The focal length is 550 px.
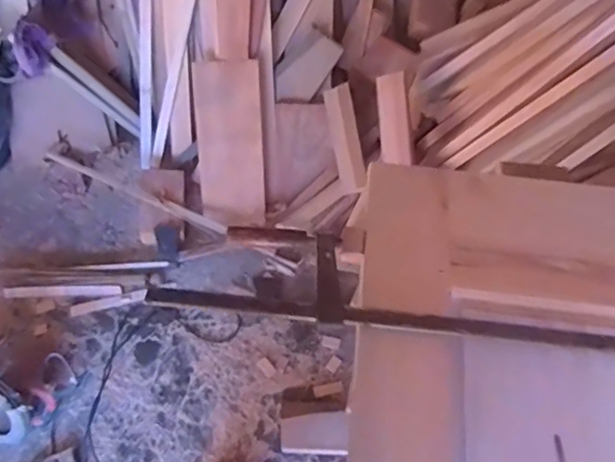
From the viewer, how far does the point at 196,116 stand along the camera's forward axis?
1621 mm

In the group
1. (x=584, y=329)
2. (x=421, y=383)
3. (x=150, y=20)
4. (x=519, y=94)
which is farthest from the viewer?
(x=150, y=20)

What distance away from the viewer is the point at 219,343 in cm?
144.2

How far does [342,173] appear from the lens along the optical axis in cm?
160.2

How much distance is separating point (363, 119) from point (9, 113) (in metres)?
1.082

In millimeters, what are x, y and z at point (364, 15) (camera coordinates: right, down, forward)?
(166, -646, 1713)

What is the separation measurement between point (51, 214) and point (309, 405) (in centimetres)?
94.9

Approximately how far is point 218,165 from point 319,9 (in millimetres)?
532

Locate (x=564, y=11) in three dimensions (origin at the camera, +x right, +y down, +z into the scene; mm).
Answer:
(577, -492, 1324)

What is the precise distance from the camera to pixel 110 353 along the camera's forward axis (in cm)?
139.5

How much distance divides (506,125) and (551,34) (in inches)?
8.61

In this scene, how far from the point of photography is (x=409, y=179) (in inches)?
32.96

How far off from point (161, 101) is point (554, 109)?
3.433 feet

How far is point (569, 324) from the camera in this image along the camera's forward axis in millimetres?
740

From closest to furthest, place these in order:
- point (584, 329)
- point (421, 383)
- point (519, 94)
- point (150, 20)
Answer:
point (421, 383) → point (584, 329) → point (519, 94) → point (150, 20)

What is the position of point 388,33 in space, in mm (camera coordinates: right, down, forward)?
(249, -621, 1801)

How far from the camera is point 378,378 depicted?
679 millimetres

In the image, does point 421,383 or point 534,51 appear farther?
point 534,51

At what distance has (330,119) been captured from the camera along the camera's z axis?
1.622m

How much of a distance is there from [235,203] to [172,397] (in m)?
0.586

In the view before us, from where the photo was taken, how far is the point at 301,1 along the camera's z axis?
1.627m
